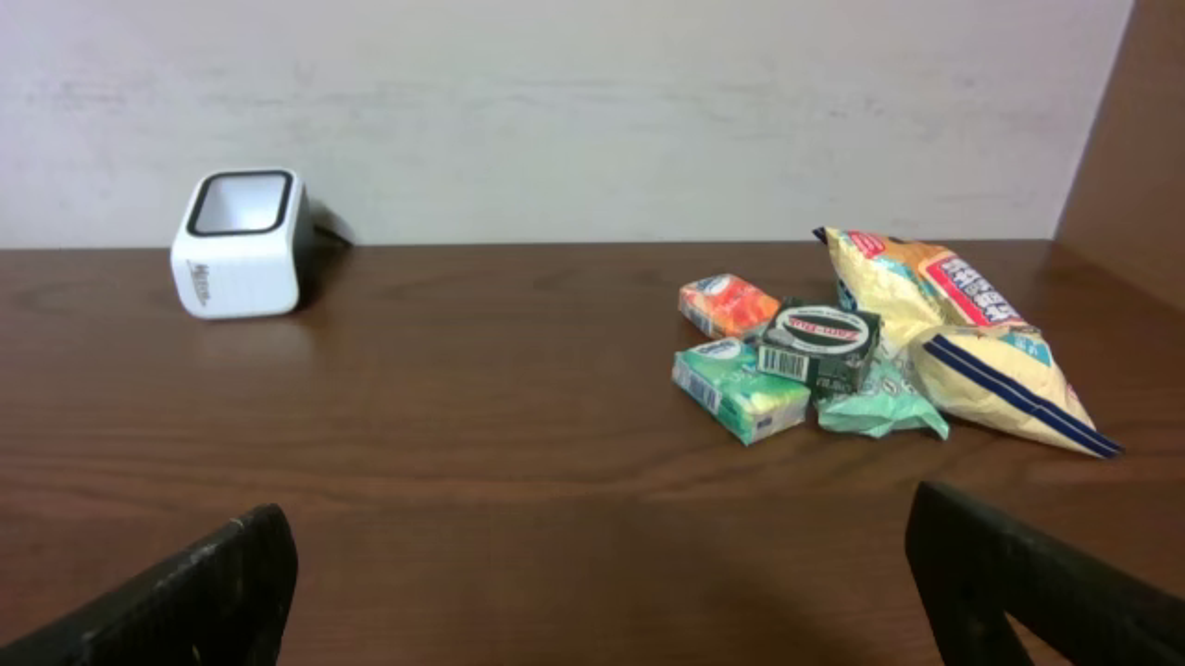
the yellow chip bag measured length:
19.6 centimetres
the green pack at x=743, y=387 z distance from camera:
36.6 centimetres
Euclidean the dark green box at x=821, y=343–the green pack at x=743, y=387:
5.5 centimetres
the yellow chip bag at x=963, y=333 / the scanner at x=236, y=241 distance:
49.0 centimetres
